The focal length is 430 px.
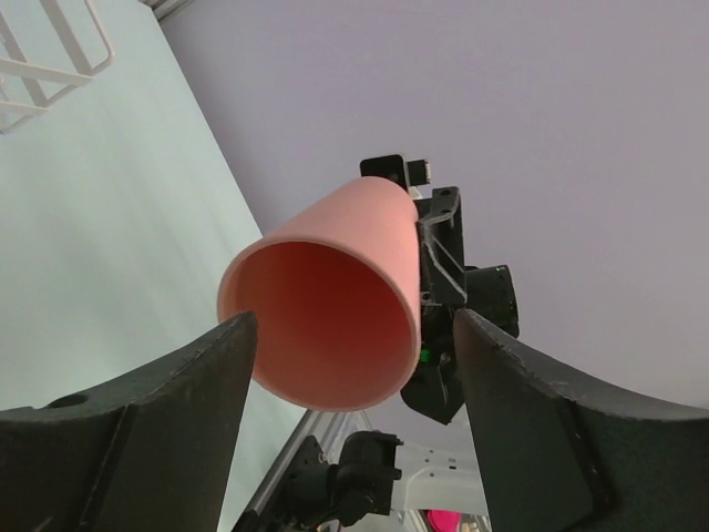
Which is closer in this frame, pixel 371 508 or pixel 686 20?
pixel 371 508

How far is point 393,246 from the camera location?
190mm

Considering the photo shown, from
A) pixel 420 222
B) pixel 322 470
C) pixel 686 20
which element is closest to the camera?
pixel 420 222

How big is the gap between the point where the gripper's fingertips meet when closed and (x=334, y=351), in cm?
7.7

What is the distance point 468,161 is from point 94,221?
542 mm

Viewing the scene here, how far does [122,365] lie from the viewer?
1.316 ft

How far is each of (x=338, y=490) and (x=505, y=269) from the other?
319 millimetres

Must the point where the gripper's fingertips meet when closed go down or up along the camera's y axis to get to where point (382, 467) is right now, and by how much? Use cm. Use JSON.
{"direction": "down", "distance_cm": 20.6}

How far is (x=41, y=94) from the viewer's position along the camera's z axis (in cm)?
38.1

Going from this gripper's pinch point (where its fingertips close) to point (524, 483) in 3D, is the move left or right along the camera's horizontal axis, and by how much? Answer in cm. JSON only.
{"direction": "right", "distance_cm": 3.6}

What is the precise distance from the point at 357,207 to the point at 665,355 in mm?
731

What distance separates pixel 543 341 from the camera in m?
0.750

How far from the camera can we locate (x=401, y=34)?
2.266ft

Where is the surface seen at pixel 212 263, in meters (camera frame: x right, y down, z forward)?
(-0.200, -0.009, 0.591)

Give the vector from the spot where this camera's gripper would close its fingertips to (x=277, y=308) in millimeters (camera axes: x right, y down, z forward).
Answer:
(-39, 2, 70)

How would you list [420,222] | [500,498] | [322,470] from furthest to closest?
1. [322,470]
2. [420,222]
3. [500,498]

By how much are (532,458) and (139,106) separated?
65.0cm

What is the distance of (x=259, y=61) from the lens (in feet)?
2.462

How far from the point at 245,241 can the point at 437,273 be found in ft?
1.591

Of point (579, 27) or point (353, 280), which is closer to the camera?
point (353, 280)

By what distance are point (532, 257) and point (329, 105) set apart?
0.430 metres

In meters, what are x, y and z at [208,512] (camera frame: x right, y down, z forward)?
(-0.036, 0.059, 0.104)

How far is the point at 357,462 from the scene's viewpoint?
49.6cm

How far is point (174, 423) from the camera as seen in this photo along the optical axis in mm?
85

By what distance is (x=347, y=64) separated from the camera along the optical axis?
720 mm

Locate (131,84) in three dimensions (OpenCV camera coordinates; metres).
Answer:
(-0.311, -0.253, 0.587)

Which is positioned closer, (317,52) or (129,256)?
(129,256)
